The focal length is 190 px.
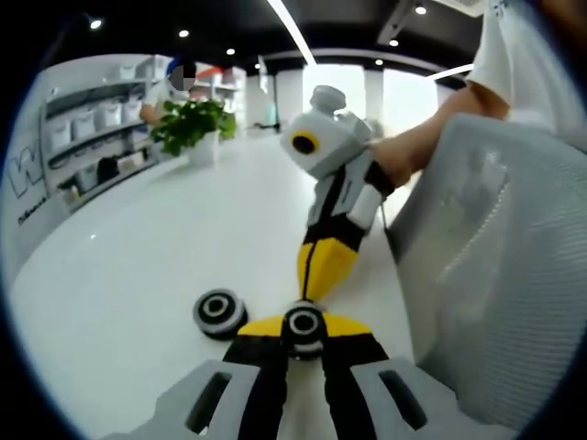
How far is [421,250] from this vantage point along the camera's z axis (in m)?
0.186

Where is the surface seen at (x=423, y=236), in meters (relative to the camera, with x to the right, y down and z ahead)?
(0.142, 0.014, 0.192)

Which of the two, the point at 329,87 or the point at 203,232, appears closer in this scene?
the point at 329,87

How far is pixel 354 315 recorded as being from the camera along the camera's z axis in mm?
141

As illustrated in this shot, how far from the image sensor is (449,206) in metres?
0.161

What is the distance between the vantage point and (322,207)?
184 millimetres

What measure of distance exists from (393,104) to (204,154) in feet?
16.404

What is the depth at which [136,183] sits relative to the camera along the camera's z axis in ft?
2.039

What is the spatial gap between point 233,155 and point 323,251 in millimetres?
822

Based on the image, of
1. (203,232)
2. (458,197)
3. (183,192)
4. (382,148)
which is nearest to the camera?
(458,197)

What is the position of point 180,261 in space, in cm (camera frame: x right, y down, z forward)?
(-14.6, 4.5, 20.3)

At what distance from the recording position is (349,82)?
12.546 feet

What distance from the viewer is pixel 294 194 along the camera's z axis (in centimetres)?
36.1

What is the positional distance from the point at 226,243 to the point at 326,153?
161 mm

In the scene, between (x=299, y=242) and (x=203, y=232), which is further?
(x=203, y=232)

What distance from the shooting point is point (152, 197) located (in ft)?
1.382

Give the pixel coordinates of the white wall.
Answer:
(41, 225)

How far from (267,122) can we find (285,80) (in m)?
3.452
